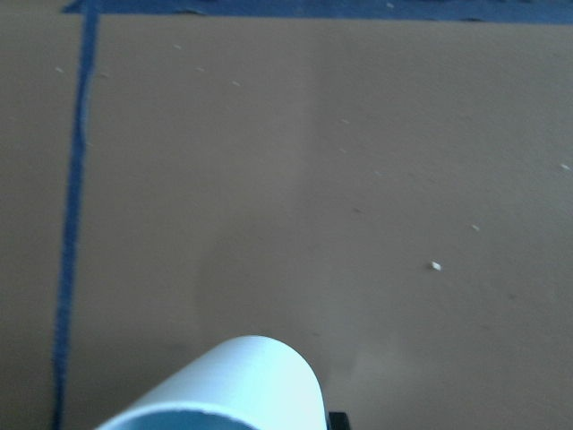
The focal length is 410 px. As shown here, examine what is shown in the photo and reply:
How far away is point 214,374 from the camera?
0.402 ft

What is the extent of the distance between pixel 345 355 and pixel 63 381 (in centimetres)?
15.8

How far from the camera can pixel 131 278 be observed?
0.218 m

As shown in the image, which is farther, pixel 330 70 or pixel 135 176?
pixel 135 176

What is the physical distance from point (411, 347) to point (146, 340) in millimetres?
133

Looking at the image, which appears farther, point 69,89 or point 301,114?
point 69,89

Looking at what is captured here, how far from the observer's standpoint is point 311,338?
19.5 centimetres

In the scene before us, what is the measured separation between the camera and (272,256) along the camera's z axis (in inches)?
7.86

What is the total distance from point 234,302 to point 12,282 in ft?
0.442

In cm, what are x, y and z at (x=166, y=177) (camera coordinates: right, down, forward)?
(-6.2, -1.8, 21.2)

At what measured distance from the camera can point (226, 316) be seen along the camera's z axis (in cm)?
20.5

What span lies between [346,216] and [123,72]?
0.139 m

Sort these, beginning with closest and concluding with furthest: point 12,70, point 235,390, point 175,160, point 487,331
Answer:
point 235,390
point 487,331
point 175,160
point 12,70

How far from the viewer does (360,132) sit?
18.9 cm

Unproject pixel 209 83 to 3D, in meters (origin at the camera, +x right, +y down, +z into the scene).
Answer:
(-0.039, -0.065, 0.206)

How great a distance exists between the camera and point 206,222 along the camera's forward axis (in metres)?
0.207

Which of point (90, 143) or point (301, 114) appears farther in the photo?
point (90, 143)

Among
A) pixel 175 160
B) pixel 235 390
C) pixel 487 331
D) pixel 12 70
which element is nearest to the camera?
pixel 235 390

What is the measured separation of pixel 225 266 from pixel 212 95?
0.085 metres

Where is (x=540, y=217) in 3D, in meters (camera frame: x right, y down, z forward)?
(0.106, 0.001, 0.173)

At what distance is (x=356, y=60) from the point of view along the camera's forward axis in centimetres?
18.9

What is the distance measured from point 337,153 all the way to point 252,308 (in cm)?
8.5

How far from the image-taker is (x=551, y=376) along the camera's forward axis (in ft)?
0.566
